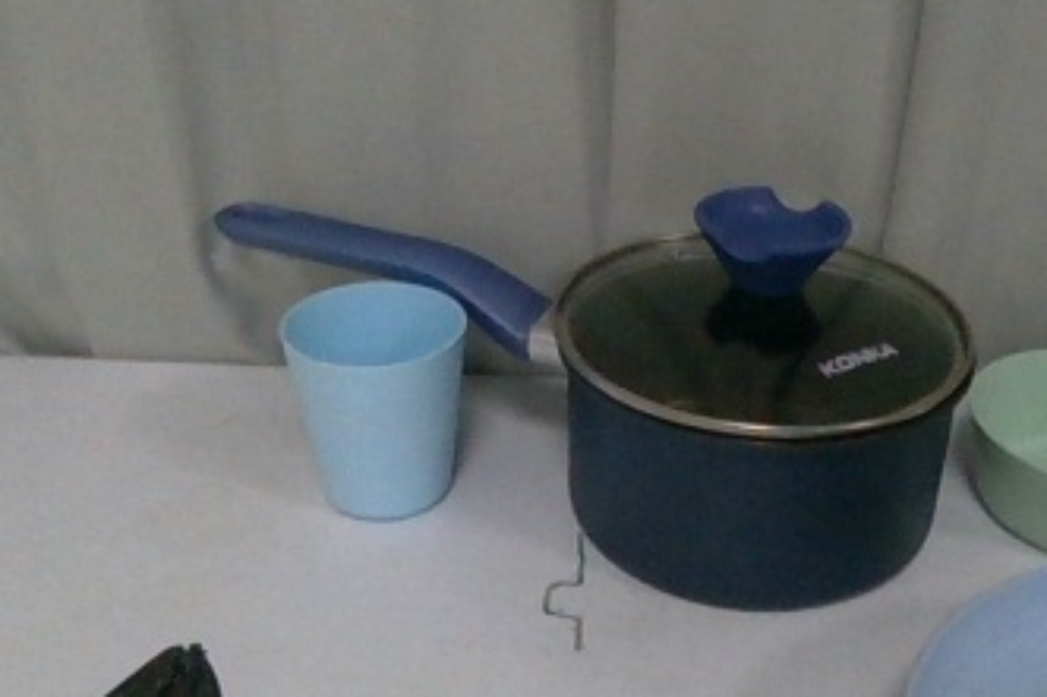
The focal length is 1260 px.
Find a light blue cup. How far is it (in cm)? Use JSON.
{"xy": [373, 462], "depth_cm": 52.6}
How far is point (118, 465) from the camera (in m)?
0.581
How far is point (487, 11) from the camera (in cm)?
52.9
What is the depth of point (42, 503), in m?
0.555
